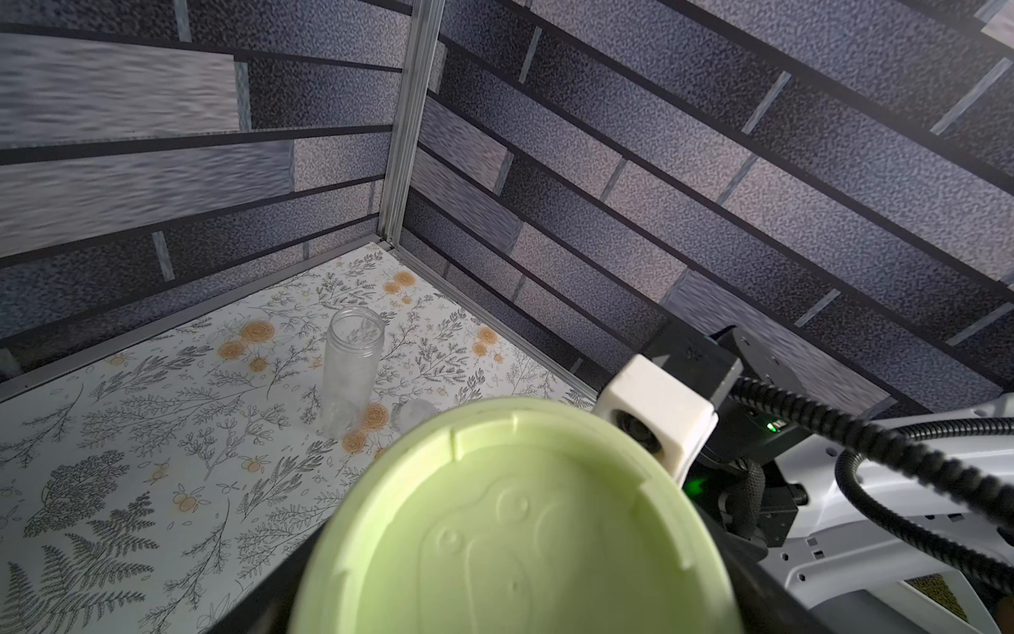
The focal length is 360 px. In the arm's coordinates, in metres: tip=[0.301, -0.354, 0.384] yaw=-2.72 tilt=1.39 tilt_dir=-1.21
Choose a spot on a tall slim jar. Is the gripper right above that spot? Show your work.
Tall slim jar: pixel (353, 368)
Spot straight below the gripper: (512, 516)
Gap right in the picture ≈ -0.098 m
Gap up in the picture ≈ 0.217 m
Picture right, in the arm's axes = (cos(yaw), sin(yaw)) = (cos(-2.72), sin(-2.72)) = (-0.912, -0.409)
Picture up, in the arm's axes = (-sin(yaw), cos(yaw)) = (0.409, -0.912)
Move = gap right × picture right + gap up × picture up = -0.098 × (-0.912, -0.409) + 0.217 × (0.409, -0.912) = (0.178, -0.158) m
Target = tip + move = (0.301, -0.354) + (0.178, -0.158) = (0.479, -0.512) m
Distance to move = √(0.178² + (-0.158)²) = 0.238 m
Lined up (within 0.02 m)? 0.238 ≥ 0.02, so no
